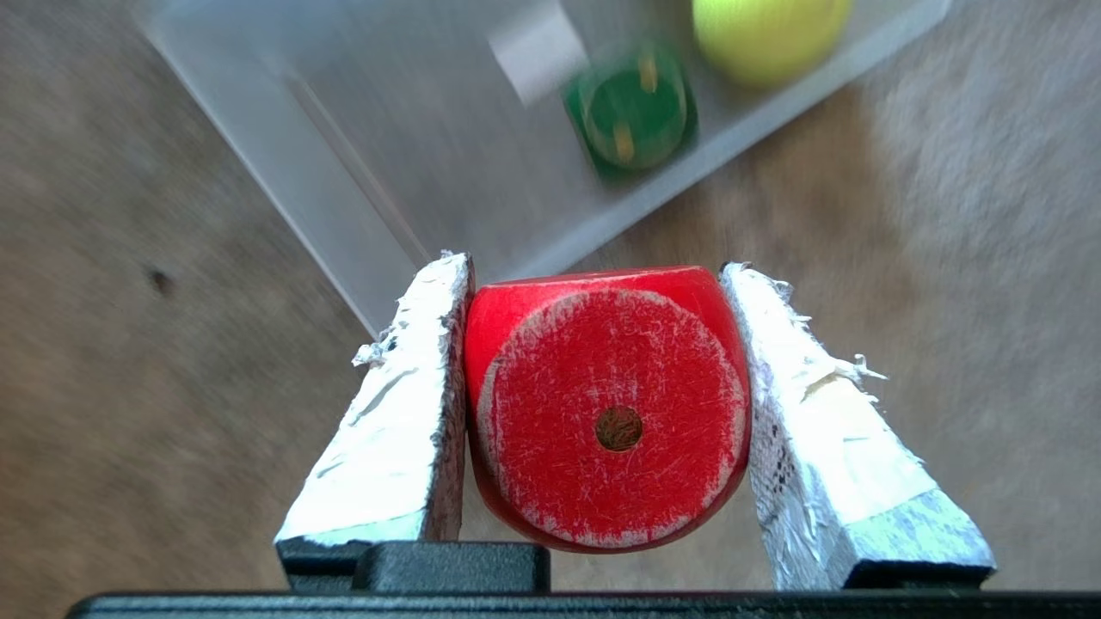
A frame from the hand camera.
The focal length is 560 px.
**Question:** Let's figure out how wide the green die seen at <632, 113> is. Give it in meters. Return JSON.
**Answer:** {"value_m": 0.053}

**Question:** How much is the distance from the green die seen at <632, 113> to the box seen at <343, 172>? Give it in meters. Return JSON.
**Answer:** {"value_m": 0.165}

